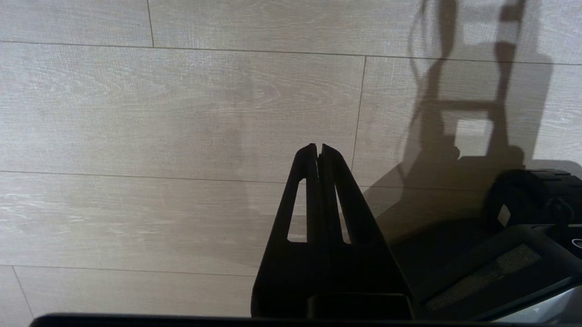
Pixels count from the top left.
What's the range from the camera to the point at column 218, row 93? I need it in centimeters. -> 42.2
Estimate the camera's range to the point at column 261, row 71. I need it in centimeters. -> 40.9
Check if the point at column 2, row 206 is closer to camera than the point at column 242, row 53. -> No.
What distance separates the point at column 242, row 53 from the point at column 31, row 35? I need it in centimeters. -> 28.7
